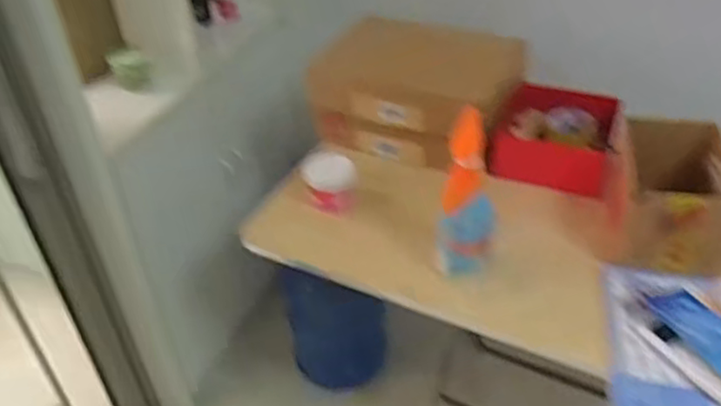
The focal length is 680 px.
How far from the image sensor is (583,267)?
115.9 cm

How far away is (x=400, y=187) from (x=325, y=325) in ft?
2.258

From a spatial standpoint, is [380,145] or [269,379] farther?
[269,379]

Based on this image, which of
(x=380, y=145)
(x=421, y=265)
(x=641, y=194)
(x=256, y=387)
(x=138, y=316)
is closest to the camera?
(x=641, y=194)

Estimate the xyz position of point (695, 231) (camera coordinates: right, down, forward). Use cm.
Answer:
(50.7, 4.3, 103.6)

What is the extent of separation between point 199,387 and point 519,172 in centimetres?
100.0

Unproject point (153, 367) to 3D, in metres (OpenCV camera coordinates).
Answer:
(-0.496, 0.394, 1.643)

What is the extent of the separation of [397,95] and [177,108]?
20.48 inches

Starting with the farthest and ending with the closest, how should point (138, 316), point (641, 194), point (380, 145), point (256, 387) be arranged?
1. point (256, 387)
2. point (138, 316)
3. point (380, 145)
4. point (641, 194)

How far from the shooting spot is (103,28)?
5.104 feet

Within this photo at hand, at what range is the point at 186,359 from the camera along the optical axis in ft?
5.571

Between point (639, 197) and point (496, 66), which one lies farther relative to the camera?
point (496, 66)

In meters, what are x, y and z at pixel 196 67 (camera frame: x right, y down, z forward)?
(-0.376, -0.310, 1.569)

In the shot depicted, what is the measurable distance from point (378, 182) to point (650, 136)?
1.525 ft

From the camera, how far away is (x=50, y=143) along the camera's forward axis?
50.02 inches

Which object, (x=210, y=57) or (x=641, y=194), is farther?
(x=210, y=57)

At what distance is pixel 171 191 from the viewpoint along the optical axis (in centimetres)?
154.5

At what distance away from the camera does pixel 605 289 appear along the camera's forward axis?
1.062m

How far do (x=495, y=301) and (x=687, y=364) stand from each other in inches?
13.61

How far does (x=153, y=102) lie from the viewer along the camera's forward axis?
4.927ft

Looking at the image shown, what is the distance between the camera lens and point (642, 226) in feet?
3.473

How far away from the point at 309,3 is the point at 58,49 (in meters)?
0.868

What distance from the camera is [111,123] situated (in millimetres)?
1440
